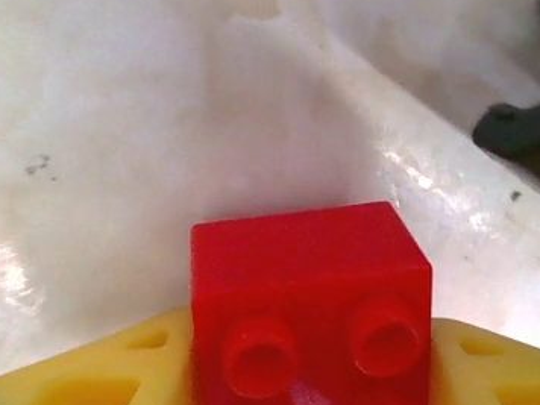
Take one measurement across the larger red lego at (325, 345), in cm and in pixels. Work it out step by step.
Physical size ≈ 3.1 cm
Endpoints: (194, 345), (428, 345)
Size in the image = 428 - 194 = 234 px
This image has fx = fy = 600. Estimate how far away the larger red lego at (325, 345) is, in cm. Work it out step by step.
Distance = focal length · physical size / size in the image = 600 · 3.1 / 234 = 7.9 cm
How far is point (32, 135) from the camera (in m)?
0.087
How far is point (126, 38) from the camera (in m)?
0.087
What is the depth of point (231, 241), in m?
0.088
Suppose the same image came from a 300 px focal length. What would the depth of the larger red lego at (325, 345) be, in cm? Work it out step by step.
Distance = focal length · physical size / size in the image = 300 · 3.1 / 234 = 4.0 cm
